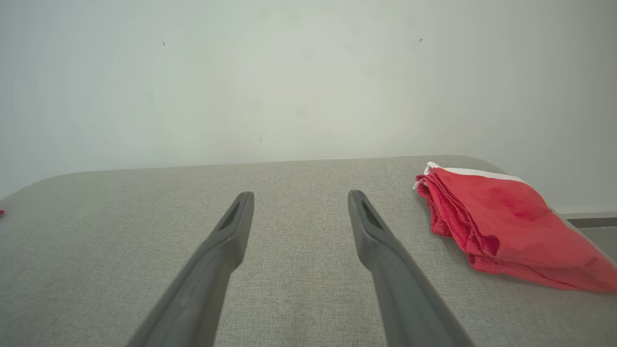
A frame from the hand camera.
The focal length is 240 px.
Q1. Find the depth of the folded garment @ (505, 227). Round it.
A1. 9in

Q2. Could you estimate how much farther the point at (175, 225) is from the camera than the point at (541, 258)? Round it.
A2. 5in

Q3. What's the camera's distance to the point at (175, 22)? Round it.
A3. 20in

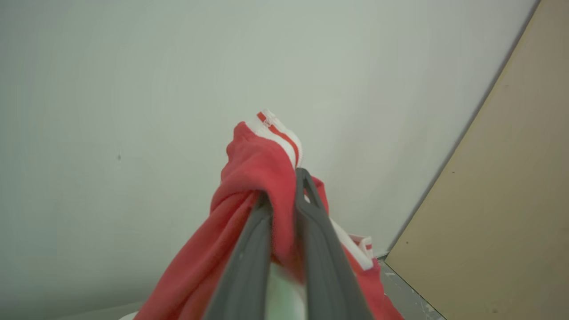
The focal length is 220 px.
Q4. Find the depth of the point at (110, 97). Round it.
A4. 13in

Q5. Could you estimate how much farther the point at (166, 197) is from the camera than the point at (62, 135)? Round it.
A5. 5in

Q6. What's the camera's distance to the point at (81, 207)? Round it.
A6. 15in

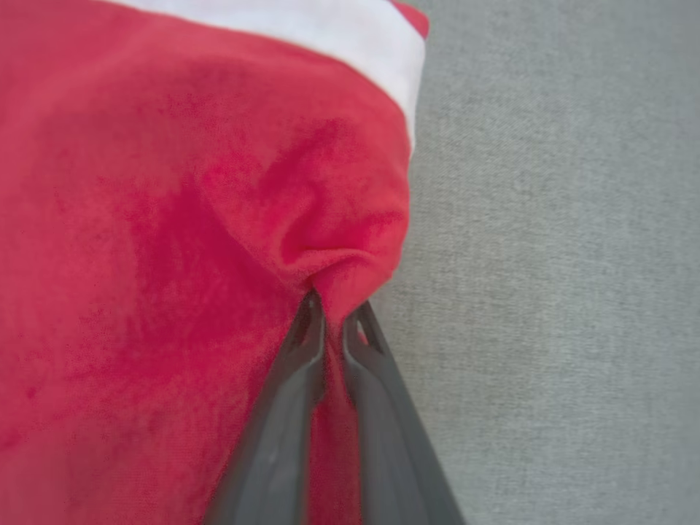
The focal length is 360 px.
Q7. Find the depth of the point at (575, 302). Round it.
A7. 6in

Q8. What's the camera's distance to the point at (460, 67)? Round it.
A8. 6in

